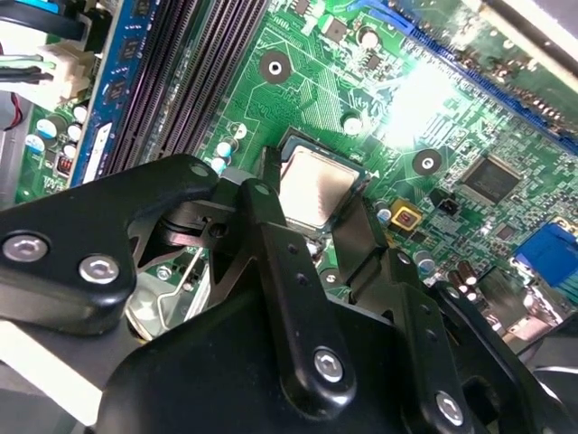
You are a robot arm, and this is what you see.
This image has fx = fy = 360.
(1) How far away does point x=376, y=208 sit from the point where this was shot?
1: 4.4 centimetres
2: 2.3 centimetres
3: 8.4 centimetres
4: 16.1 centimetres
Solution: 4
(2) Roughly how far is point x=345, y=99 from point x=424, y=240 in the actual scene?
1: 8.0 centimetres
2: 16.6 centimetres
Solution: 1
(3) Point x=134, y=41 nearer to the lens than point x=345, y=99?
1: Yes
2: No
Solution: 1
(4) How far are point x=528, y=400 and point x=134, y=41 from each other?
1: 29.8 centimetres
2: 15.4 centimetres
Solution: 2
(5) checking depth order, point x=528, y=400 or point x=386, y=174 nearer the camera?
1: point x=528, y=400
2: point x=386, y=174
Solution: 1
(6) Distance, point x=376, y=208 to point x=503, y=202?
1: 3.7 centimetres
2: 5.8 centimetres
3: 2.3 centimetres
Solution: 2
(7) Checking: how far is point x=424, y=240 from my camera right now?
1: 49.0 centimetres
2: 29.2 centimetres
3: 17.4 centimetres
4: 10.3 centimetres
Solution: 3
(8) Can you tell if point x=503, y=202 is more than 30 centimetres away from the camera?
1: Yes
2: No
Solution: 2
